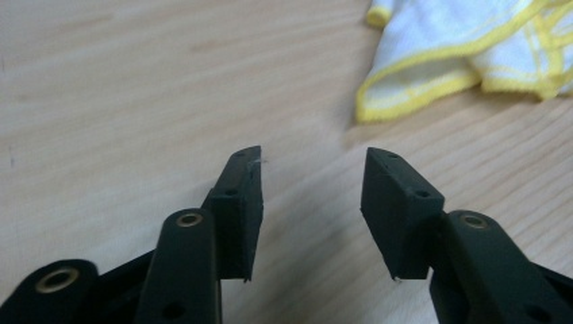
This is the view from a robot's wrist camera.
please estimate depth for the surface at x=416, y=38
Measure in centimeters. about 15.5cm
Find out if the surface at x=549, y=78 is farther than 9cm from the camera yes
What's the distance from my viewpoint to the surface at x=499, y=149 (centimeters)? about 14.1cm
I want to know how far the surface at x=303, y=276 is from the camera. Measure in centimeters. about 11.1cm
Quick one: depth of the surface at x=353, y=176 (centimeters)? about 13.2cm
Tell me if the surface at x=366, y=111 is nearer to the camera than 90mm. no
